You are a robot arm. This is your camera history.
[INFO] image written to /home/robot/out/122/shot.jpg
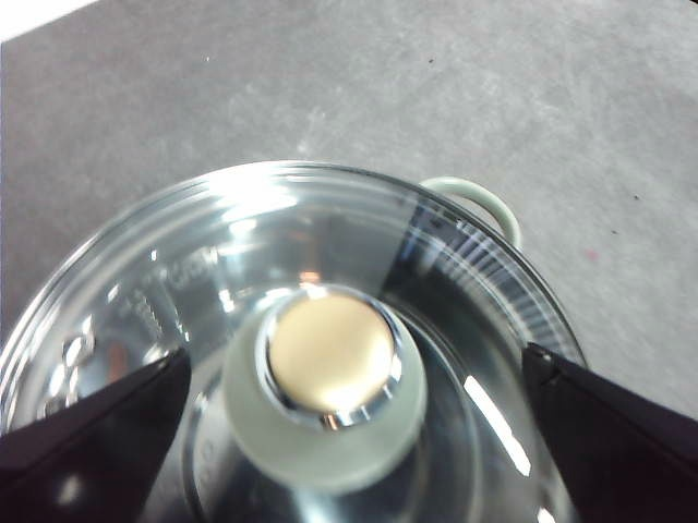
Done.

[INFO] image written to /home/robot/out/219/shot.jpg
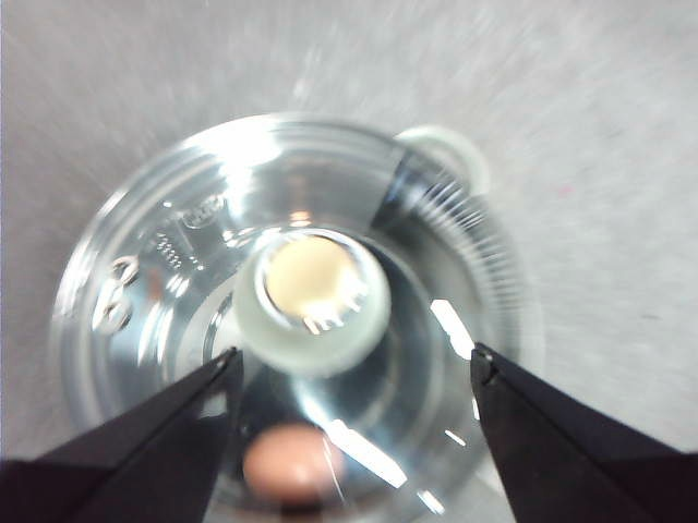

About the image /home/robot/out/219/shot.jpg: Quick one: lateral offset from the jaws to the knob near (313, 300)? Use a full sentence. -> The TCP must translate sideways to align with the knob near (313, 300), by 1.8 cm left.
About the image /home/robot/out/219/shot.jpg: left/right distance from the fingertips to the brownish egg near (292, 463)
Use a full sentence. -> Lining my fingers up with the brownish egg near (292, 463) takes a sideways move of 3.6 cm left.
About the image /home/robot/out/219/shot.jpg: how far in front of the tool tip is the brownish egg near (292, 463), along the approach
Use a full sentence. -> Measured along the approach axis, the fingertips are short of the brownish egg near (292, 463) by 11.0 cm.
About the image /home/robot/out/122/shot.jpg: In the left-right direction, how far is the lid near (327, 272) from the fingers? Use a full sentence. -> The left/right displacement of the lid near (327, 272) relative to the tool tip is 1.7 cm left.
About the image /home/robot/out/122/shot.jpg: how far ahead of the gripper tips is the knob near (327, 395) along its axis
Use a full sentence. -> Along the tool axis, the knob near (327, 395) sits beyond the tool tip by 0.9 cm.
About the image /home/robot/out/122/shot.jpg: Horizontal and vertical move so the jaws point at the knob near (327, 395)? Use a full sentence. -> For a straight-on approach to the knob near (327, 395), shift the end effector 0.9 cm left and 1.7 cm down.
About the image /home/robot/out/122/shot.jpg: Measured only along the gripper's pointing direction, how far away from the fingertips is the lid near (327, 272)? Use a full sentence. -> Along the tool axis, the lid near (327, 272) sits beyond the tool tip by 14.8 cm.
